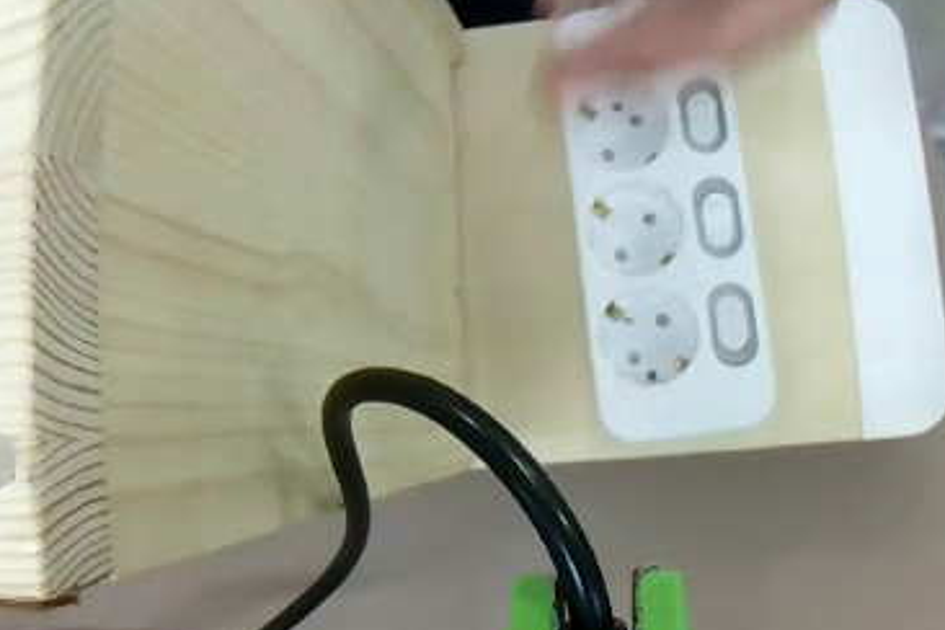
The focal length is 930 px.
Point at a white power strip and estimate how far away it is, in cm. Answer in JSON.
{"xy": [657, 163], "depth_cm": 35.9}
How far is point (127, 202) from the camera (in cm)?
14.0
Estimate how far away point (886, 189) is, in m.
0.388
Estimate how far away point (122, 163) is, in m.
0.138
